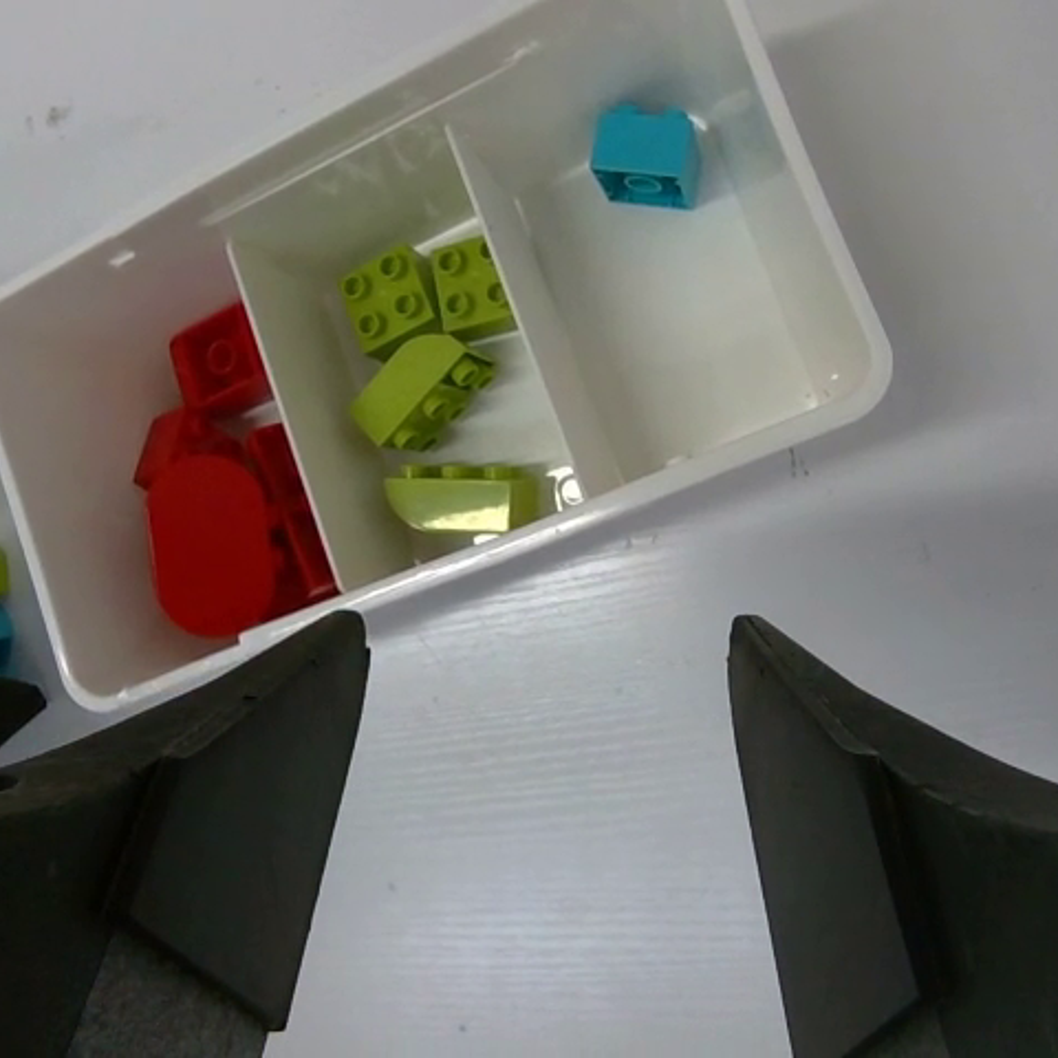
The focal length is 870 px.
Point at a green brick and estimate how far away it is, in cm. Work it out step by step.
Pixel: (389, 296)
Edge pixels: (350, 323), (431, 282)
Span in pixels = √((431 - 350)² + (323 - 282)²) = 91 px
Real span ≈ 3.3 cm
Depth = focal length × real span / span in pixels = 870 × 3.3 / 91 = 31.5 cm
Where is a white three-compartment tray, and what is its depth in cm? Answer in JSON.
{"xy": [693, 342], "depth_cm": 31.2}
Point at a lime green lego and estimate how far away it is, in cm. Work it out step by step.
Pixel: (428, 384)
Edge pixels: (378, 442), (461, 346)
Span in pixels = √((461 - 378)² + (442 - 346)²) = 127 px
Real span ≈ 4.5 cm
Depth = focal length × real span / span in pixels = 870 × 4.5 / 127 = 30.8 cm
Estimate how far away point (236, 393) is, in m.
0.338
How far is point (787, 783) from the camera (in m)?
0.106
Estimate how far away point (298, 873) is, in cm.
11.5
